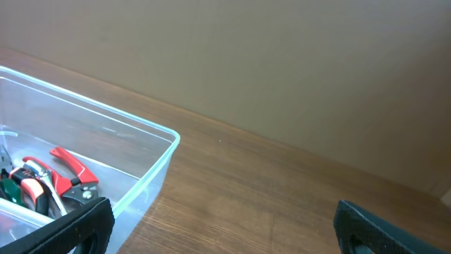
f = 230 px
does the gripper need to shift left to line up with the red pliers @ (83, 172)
yes
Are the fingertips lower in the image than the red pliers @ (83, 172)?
yes
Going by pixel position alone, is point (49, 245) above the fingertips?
no
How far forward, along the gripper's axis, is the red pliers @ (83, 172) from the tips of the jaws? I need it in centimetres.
about 18.7 cm
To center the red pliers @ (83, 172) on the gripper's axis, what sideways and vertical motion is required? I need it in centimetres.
19.5 cm to the left, 11.8 cm down
